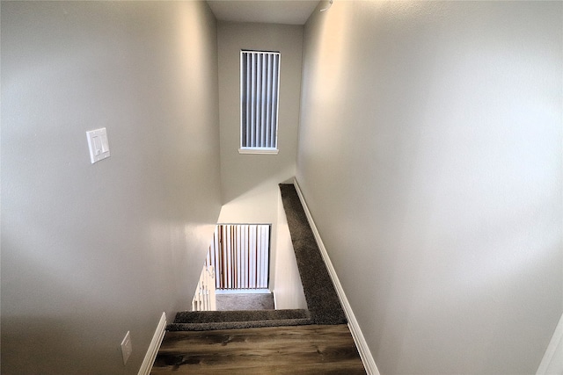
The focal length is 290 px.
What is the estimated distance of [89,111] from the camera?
96 centimetres

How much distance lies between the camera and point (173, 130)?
78.3 inches

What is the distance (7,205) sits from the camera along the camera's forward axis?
2.13 feet

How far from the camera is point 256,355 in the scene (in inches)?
66.6

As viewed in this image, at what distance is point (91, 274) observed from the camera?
38.9 inches

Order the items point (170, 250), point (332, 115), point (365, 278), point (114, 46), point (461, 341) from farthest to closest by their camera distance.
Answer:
point (332, 115) > point (170, 250) > point (365, 278) > point (114, 46) > point (461, 341)

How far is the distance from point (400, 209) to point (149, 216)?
4.05ft

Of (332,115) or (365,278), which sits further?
(332,115)

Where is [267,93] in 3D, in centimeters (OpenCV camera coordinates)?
(-21, -146, 448)

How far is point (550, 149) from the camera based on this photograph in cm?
59

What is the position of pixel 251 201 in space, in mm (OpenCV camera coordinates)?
(-529, 246, 5027)

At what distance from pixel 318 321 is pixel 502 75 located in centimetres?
175

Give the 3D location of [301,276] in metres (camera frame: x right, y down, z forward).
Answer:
(0.17, 0.74, 2.42)

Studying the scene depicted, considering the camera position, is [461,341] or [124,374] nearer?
[461,341]

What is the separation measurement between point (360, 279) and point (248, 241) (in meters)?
4.88

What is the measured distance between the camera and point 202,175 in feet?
10.4

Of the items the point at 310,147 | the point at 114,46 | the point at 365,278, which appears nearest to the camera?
the point at 114,46

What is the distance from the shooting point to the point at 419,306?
3.52ft

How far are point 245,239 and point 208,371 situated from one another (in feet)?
15.8

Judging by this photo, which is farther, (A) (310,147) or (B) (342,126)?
(A) (310,147)

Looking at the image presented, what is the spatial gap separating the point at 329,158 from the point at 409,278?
1498mm

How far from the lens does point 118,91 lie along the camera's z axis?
1.17m

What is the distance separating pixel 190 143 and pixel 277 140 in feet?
7.33
